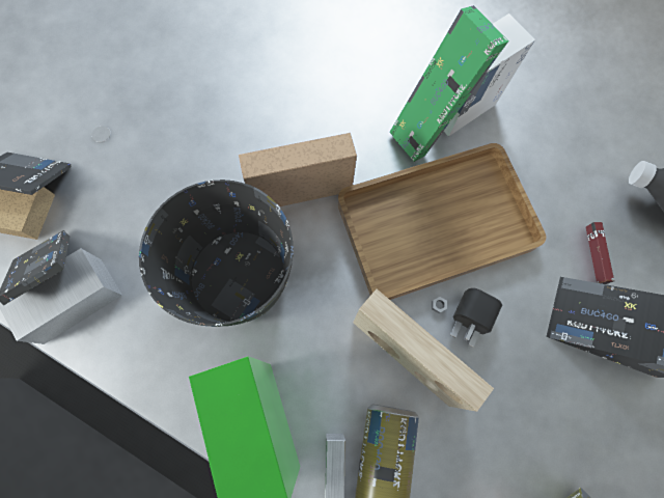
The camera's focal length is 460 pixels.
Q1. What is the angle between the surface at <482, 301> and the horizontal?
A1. 0°

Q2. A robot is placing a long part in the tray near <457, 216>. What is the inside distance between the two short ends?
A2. 205 millimeters

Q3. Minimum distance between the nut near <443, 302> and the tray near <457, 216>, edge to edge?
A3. 16 millimeters

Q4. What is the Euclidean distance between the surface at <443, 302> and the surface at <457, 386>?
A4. 129 millimeters

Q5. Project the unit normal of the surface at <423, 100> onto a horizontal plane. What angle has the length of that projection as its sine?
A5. 70°

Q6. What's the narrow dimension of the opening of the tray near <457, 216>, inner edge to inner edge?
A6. 128 millimeters

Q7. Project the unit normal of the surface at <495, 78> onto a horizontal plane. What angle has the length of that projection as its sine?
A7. 90°

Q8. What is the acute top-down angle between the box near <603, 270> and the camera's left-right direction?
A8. 88°

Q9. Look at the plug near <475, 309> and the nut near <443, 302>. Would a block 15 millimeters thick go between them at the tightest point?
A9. No

